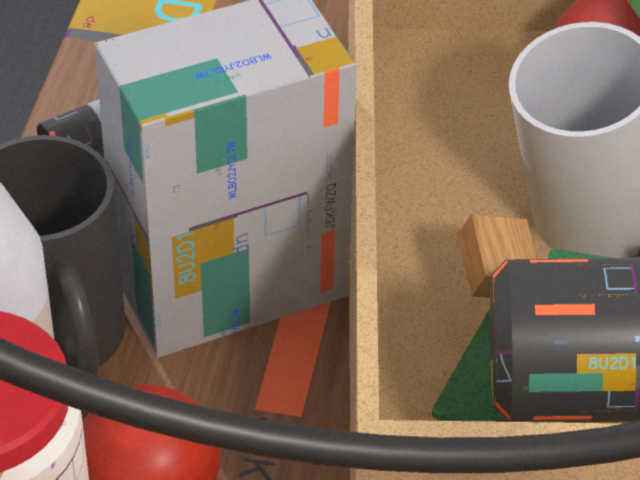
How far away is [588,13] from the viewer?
42.52 inches

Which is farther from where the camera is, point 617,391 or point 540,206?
point 540,206

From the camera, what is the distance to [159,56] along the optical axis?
3.001ft

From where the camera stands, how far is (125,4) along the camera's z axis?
1.185 meters

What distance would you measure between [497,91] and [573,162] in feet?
0.551

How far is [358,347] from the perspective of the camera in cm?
84.2

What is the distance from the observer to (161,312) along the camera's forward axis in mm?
974

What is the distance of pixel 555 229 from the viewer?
40.33 inches

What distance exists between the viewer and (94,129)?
107.9cm

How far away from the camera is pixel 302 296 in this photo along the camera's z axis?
1011mm

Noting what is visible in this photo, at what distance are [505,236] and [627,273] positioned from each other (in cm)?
11.9

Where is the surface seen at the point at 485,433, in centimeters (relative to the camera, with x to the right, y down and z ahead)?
(6.7, 7.8, 81.1)

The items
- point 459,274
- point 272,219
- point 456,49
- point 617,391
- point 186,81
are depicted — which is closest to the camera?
point 617,391

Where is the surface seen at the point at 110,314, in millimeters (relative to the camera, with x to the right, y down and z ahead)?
(-102, 36, 977)

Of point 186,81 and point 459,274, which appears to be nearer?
point 186,81

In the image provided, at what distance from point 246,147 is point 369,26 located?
0.351 feet

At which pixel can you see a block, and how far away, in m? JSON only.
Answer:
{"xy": [492, 247], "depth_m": 0.961}

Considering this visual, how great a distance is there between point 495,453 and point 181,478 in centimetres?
32.7
